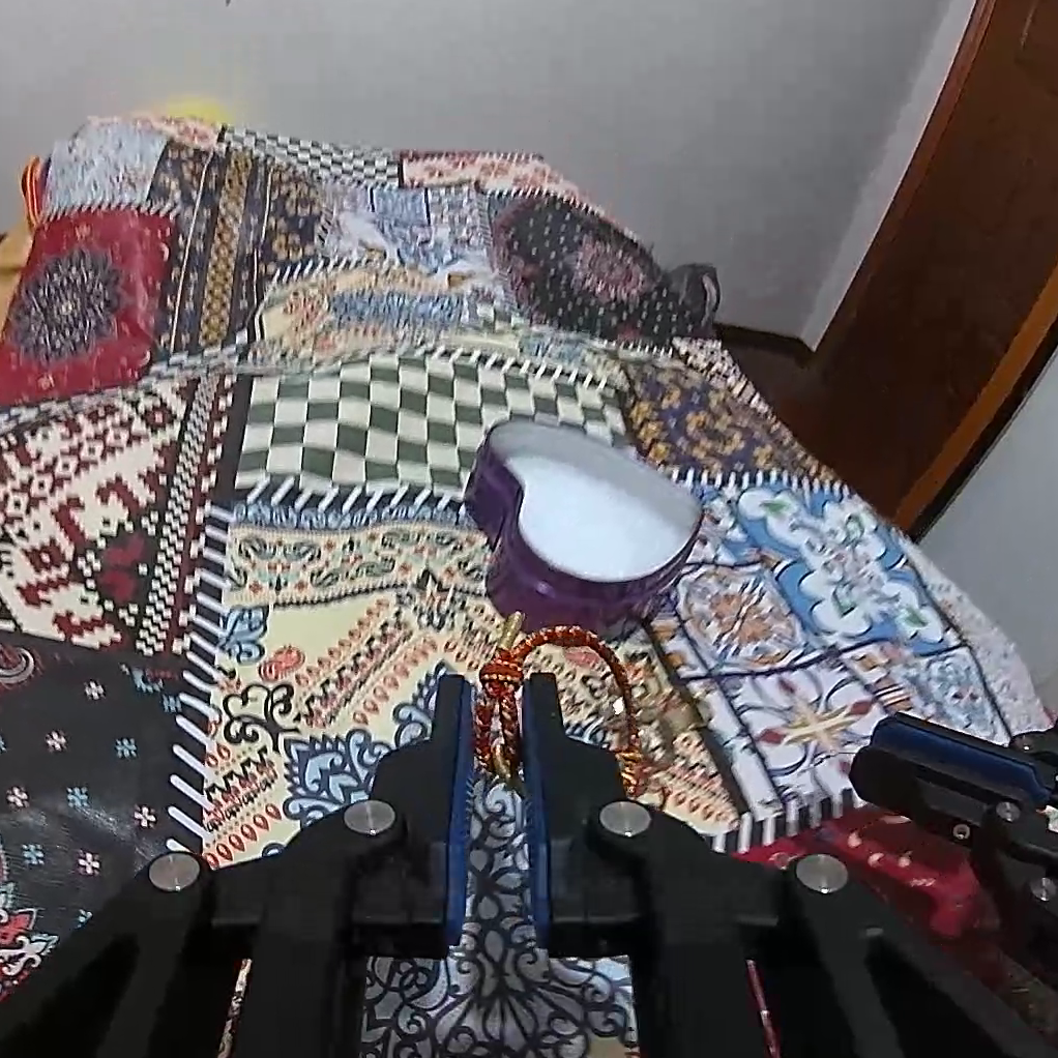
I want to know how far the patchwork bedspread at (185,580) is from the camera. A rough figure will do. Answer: Approximately 22 cm
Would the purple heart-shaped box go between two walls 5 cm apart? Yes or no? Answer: No
